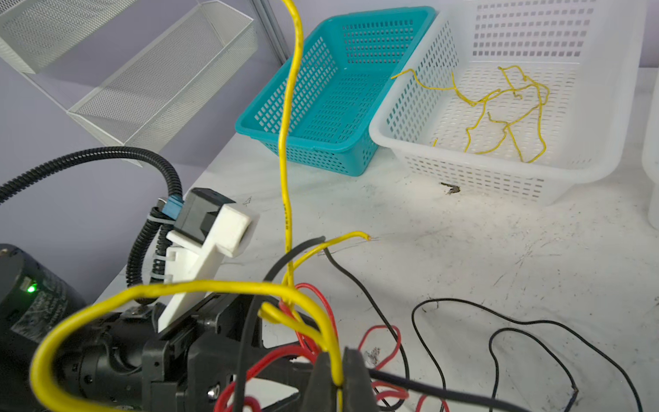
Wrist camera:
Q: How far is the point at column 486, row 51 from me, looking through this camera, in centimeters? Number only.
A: 51.9
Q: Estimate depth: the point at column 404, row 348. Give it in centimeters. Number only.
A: 33.1
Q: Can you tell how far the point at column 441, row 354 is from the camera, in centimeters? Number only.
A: 31.5
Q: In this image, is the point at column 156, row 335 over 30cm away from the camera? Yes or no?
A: No
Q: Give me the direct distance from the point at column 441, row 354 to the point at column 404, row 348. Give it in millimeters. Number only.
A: 40
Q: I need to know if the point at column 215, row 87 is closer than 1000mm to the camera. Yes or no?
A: Yes
